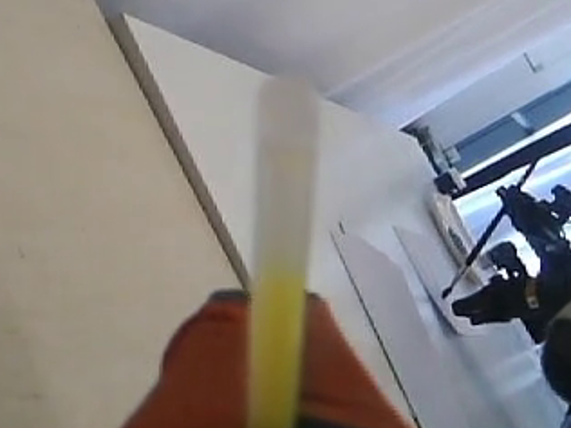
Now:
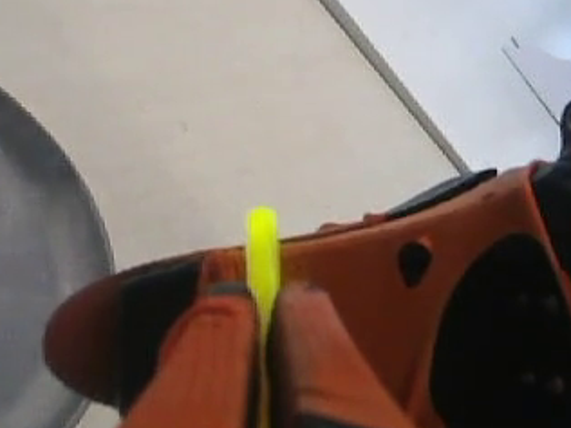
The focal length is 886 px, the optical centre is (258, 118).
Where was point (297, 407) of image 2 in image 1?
on the gripper
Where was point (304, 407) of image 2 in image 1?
on the gripper
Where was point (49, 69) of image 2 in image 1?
out of view
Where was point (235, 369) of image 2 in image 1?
on the gripper
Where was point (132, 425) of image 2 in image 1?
on the gripper
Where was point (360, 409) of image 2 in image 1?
on the gripper
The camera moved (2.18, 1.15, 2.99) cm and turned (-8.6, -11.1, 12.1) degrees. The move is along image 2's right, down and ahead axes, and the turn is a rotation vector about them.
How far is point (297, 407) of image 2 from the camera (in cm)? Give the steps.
Same point in image 1: it moves with the camera, so can't triangulate
Estimated depth ≈ 8.7 cm
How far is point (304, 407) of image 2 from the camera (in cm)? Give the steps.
Same point in image 1: it moves with the camera, so can't triangulate
Estimated depth ≈ 8.6 cm
